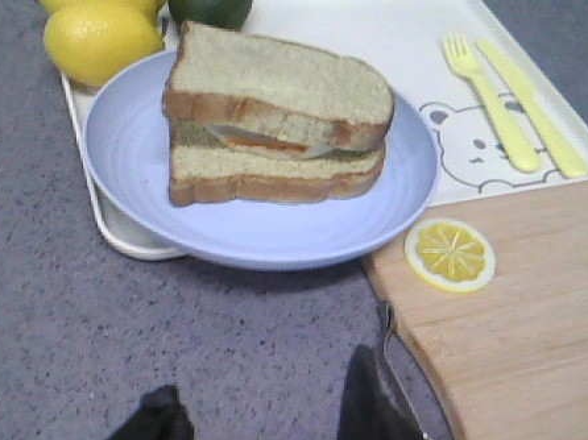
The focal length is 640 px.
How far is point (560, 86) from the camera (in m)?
0.559
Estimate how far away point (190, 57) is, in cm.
39.1
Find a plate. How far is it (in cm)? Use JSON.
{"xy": [240, 233], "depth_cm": 38.4}
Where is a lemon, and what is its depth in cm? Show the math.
Location: (451, 256)
Endpoints: (406, 255), (495, 255)
Span in the image = 495 − 406 = 89 px
Physical span ≈ 5.7 cm
Distance from the camera = focal length × physical span ÷ span in the image = 640 × 5.7 ÷ 89 = 41.0 cm
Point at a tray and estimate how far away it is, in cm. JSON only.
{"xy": [392, 33], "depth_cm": 56.4}
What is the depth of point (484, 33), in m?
0.582
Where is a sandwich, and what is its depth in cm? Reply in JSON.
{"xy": [278, 119], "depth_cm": 37.1}
